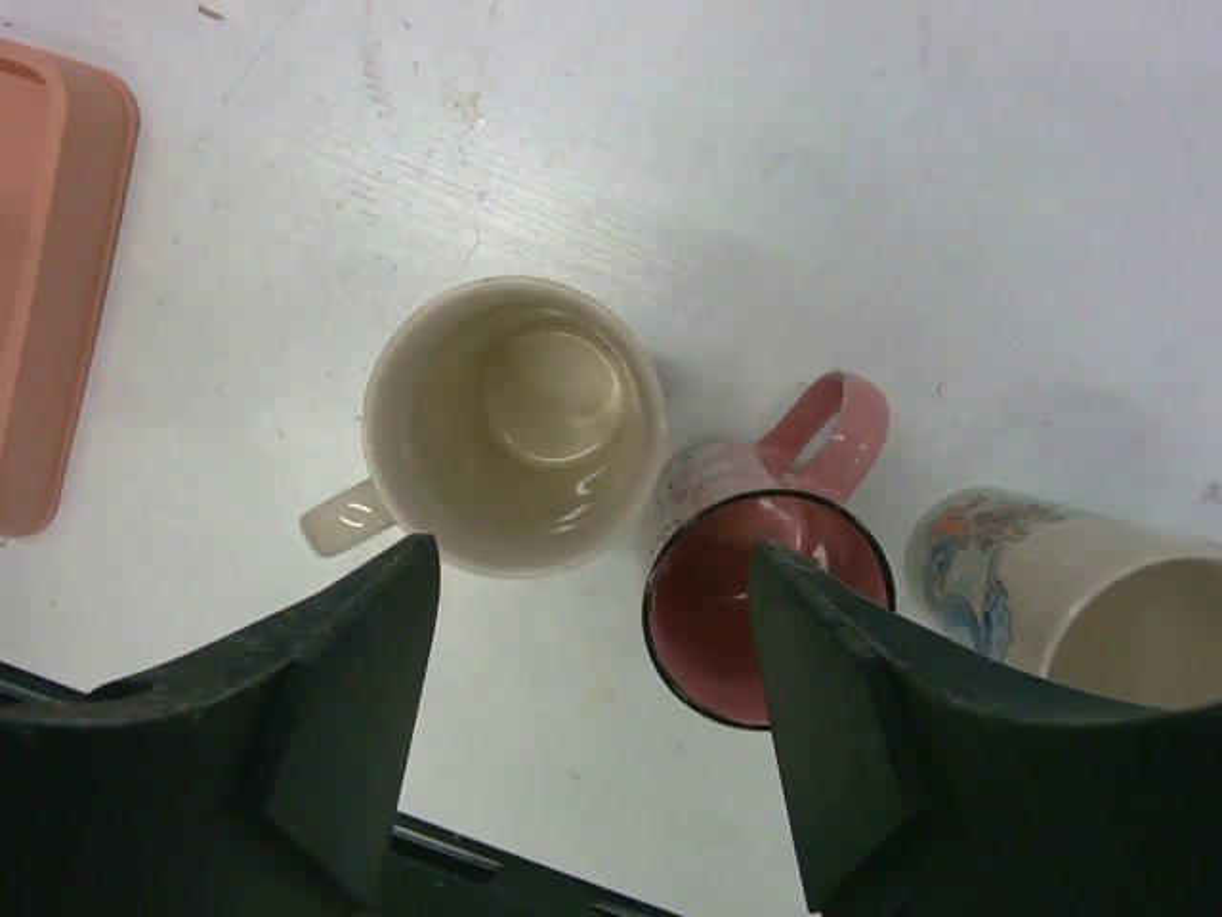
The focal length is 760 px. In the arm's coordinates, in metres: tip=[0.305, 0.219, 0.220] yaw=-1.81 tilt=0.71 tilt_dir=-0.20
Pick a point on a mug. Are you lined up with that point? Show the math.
Mug: at (516, 415)
Where the gripper would land, going straight down: (612, 427)
Gap right in the picture ≈ -0.045 m
Gap up in the picture ≈ 0.006 m
Picture right, in the arm's axes = (cos(yaw), sin(yaw)) = (cos(-1.81), sin(-1.81)) = (-0.237, -0.972)
Picture up, in the arm's axes = (-sin(yaw), cos(yaw)) = (0.972, -0.237)
Move = gap right · picture right + gap up · picture up = -0.045 · (-0.237, -0.972) + 0.006 · (0.972, -0.237) = (0.016, 0.042) m
Target = tip + move = (0.305, 0.219) + (0.016, 0.042) = (0.321, 0.261) m
Distance to move = √(0.016² + 0.042²) = 0.045 m
Lined up (within 0.02 m)? 0.045 ≥ 0.02, so no
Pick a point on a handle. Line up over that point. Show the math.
Handle: at (846, 400)
Where the gripper would land, going straight down: (612, 427)
Gap right in the picture ≈ 0.081 m
Gap up in the picture ≈ 0.022 m
Picture right, in the arm's axes = (cos(yaw), sin(yaw)) = (cos(-1.81), sin(-1.81)) = (-0.237, -0.972)
Picture up, in the arm's axes = (-sin(yaw), cos(yaw)) = (0.972, -0.237)
Move = gap right · picture right + gap up · picture up = 0.081 · (-0.237, -0.972) + 0.022 · (0.972, -0.237) = (0.002, -0.084) m
Target = tip + move = (0.305, 0.219) + (0.002, -0.084) = (0.307, 0.135) m
Distance to move = √(0.002² + (-0.084)²) = 0.084 m
Lined up before moving (within 0.02 m)? 0.084 ≥ 0.02, so no
